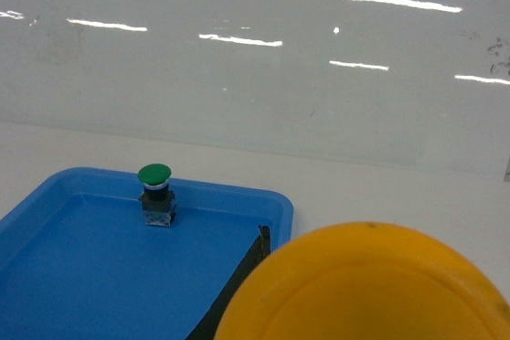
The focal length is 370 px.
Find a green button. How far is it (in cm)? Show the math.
Position in the image: (153, 174)
Endpoints: (138, 174), (170, 174)
Size in pixels = 170 - 138 = 32 px
Actual size: about 3.7 cm
Depth = focal length * actual size / size in pixels = 370 * 3.7 / 32 = 42.8 cm
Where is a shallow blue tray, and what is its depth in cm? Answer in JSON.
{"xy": [100, 292], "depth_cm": 38.2}
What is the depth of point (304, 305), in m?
0.069
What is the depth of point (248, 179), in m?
0.572
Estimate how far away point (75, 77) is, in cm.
64.9
